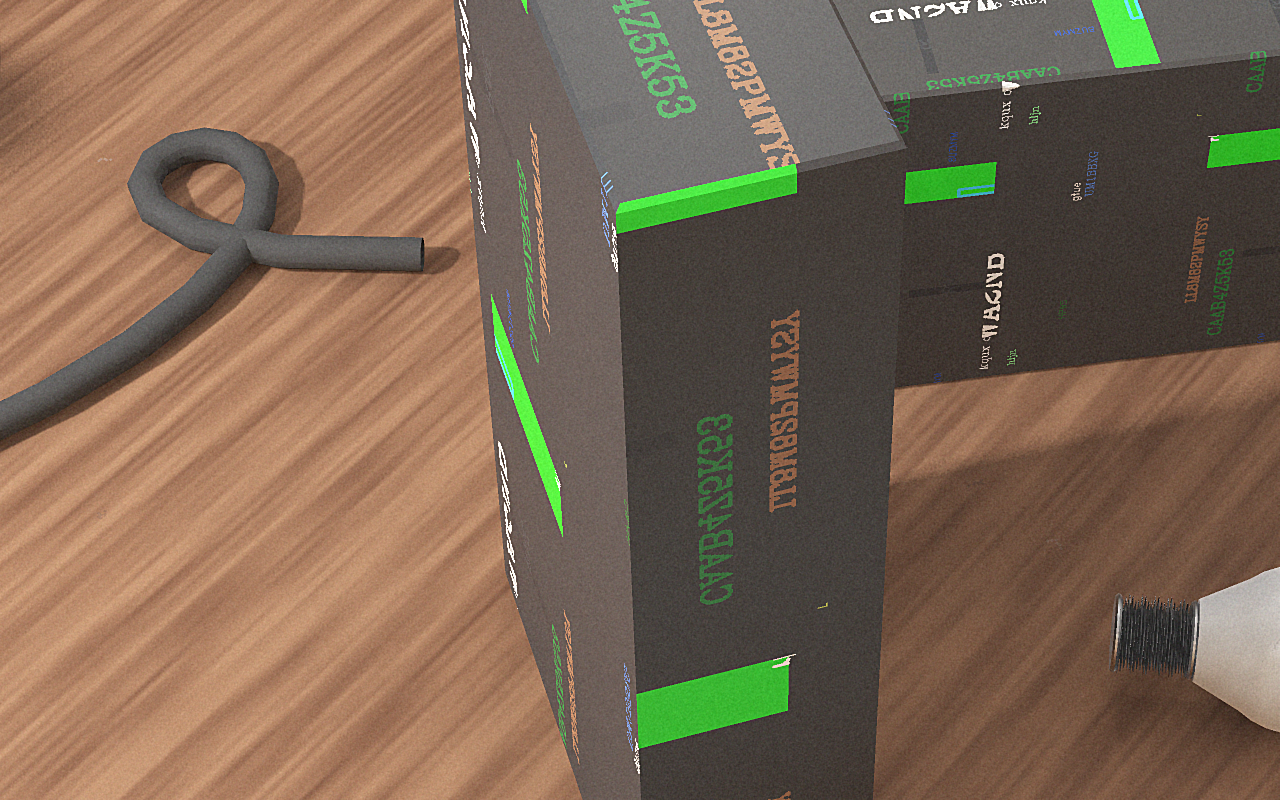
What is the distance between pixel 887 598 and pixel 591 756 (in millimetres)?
76

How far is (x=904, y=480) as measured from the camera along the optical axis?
1.911ft

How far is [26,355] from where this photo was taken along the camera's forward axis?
60.8cm

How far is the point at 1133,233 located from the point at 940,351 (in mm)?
43

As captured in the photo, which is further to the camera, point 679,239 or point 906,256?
point 906,256

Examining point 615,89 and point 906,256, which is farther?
point 906,256

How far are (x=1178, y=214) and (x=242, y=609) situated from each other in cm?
18.2

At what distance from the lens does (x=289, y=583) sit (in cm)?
57.0

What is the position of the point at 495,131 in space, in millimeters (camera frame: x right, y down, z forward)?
(-21, -39, 457)

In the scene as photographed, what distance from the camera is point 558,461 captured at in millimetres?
472

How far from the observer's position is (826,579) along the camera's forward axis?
443mm

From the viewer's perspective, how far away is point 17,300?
618mm

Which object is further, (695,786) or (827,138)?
(695,786)

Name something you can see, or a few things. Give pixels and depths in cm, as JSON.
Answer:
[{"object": "bulb", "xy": [1210, 643], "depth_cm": 53.1}]

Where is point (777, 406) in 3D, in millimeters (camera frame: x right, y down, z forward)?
(18, 1, 412)

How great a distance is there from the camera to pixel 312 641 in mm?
561

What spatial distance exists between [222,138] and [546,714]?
154mm

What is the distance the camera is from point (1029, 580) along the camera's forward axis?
0.566 meters
